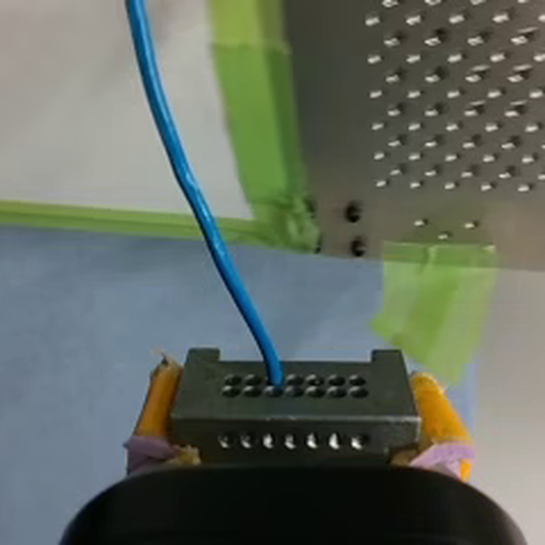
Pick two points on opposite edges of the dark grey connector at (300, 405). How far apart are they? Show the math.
Actual span ≈ 4.1 cm
Opposite edges: (171, 405), (416, 405)
Span in pixels = 416 - 171 = 245 px
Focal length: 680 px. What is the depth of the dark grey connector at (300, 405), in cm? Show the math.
Distance from the camera = focal length × actual span / span in pixels = 680 × 4.1 / 245 = 11.4 cm
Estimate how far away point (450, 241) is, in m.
0.43
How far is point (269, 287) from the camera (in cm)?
60.5
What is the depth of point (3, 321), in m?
0.65
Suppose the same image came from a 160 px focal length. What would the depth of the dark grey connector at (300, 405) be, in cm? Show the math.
Distance from the camera = focal length × actual span / span in pixels = 160 × 4.1 / 245 = 2.7 cm
